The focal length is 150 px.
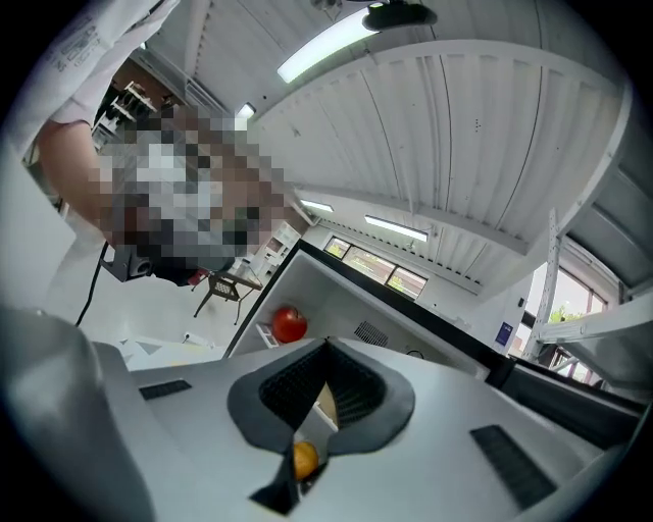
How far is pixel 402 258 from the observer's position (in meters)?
3.804

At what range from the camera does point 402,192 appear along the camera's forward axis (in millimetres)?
2177

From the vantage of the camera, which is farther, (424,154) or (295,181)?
(295,181)

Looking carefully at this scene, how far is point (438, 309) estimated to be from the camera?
9.717 ft

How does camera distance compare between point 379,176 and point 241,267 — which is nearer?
point 241,267

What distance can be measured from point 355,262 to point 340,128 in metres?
3.306

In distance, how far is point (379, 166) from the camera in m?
2.025

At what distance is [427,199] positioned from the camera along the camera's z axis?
1955 millimetres

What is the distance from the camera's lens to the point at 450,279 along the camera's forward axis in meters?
3.078

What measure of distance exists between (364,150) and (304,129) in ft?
3.627

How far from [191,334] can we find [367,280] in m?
1.677

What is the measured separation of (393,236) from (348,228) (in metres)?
1.685

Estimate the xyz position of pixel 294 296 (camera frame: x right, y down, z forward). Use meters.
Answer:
(-0.082, 0.088, 0.367)

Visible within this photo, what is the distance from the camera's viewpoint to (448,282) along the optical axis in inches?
121.90

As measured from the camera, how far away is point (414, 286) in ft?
11.364

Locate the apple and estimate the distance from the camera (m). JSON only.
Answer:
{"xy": [290, 324], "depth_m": 0.316}

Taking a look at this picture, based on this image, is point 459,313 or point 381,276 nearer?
point 459,313

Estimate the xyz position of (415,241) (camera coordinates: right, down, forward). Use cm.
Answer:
(196.0, -42.9, 314.8)
